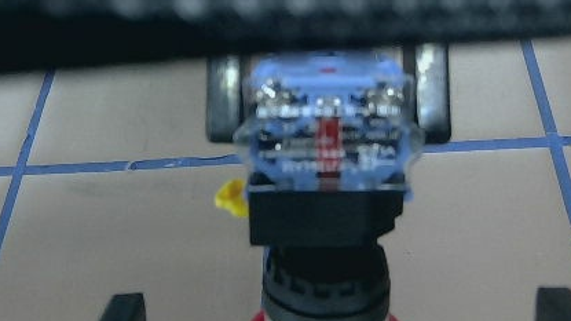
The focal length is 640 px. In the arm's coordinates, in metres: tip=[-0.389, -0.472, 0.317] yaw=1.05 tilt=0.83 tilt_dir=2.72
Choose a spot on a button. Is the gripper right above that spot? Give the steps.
Button: pixel (324, 210)
Where the gripper would land: below the picture
Offset right in the picture ≈ -0.004 m
Offset up in the picture ≈ 0.041 m
Picture right, in the arm's axes = (cos(yaw), sin(yaw)) = (cos(1.05), sin(1.05)) = (0.498, 0.867)
Picture up, in the arm's axes = (-sin(yaw), cos(yaw)) = (-0.867, 0.498)
Move = offset right × picture right + offset up × picture up = -0.004 × (0.498, 0.867) + 0.041 × (-0.867, 0.498) = (-0.038, 0.017) m
Goal = tip + move = (-0.389, -0.472) + (-0.038, 0.017) = (-0.427, -0.455) m
Distance to move = √((-0.038)² + 0.017²) = 0.042 m
Lined up (within 0.02 m)? 0.042 ≥ 0.02, so no
